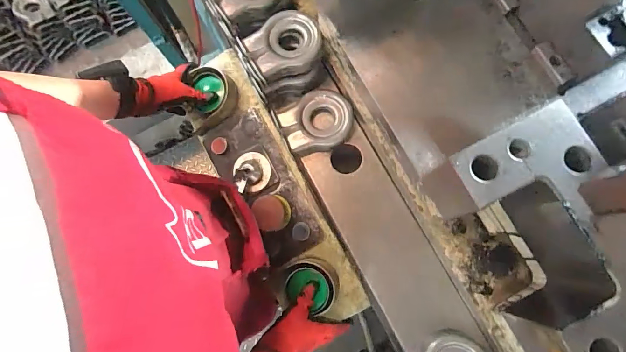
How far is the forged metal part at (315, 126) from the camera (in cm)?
59.6
